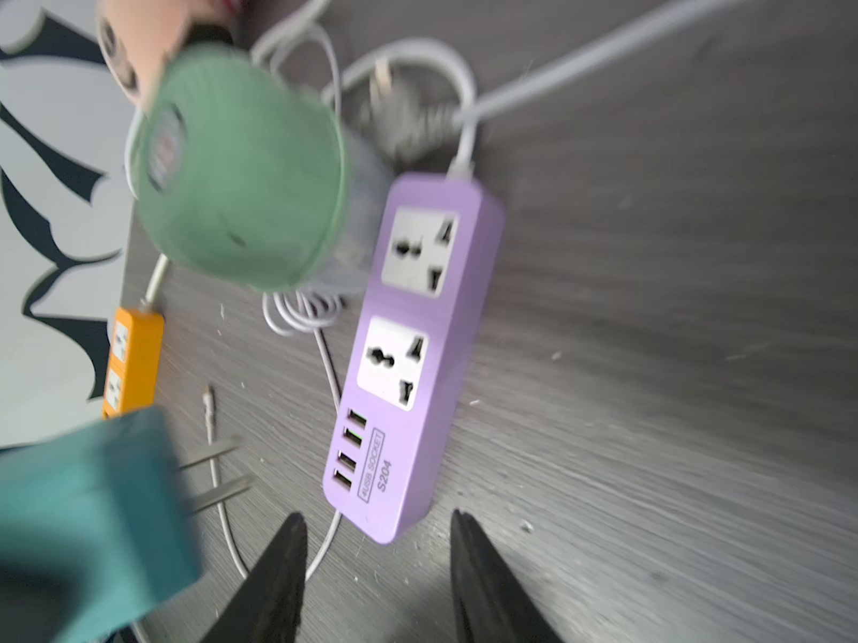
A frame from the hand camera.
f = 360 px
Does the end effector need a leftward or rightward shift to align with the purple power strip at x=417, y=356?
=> right
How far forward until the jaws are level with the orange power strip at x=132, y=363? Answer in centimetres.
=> 25.2
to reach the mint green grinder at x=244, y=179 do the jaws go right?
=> no
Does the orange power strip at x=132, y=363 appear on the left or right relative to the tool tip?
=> left
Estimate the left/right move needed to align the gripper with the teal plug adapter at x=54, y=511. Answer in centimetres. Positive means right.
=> -7.0
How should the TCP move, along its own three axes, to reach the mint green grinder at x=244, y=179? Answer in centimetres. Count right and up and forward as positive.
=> [-4.9, 7.4, 6.9]
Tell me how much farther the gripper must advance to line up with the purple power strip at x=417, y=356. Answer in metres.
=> 0.079
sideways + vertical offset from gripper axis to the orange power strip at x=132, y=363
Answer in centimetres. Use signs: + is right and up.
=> [-26.2, -11.2]
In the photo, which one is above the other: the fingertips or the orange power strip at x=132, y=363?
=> the orange power strip at x=132, y=363
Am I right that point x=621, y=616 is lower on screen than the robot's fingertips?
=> yes
